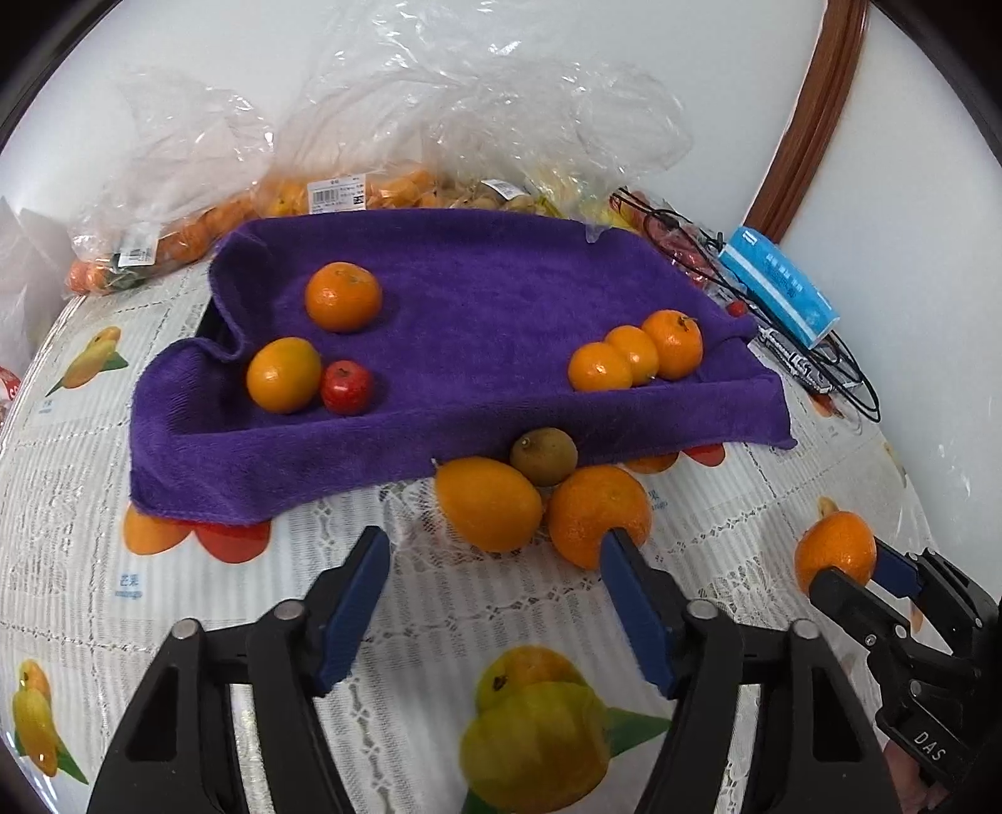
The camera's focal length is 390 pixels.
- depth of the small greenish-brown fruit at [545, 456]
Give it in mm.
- About 143 millimetres
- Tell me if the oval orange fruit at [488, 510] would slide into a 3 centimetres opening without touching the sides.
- No
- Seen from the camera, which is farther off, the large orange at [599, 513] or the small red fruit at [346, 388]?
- The small red fruit
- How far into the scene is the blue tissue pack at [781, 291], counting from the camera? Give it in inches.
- About 12.6 inches
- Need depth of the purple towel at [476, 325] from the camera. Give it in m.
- About 0.224 metres
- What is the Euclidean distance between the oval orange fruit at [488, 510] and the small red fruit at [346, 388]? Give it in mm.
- About 80 millimetres
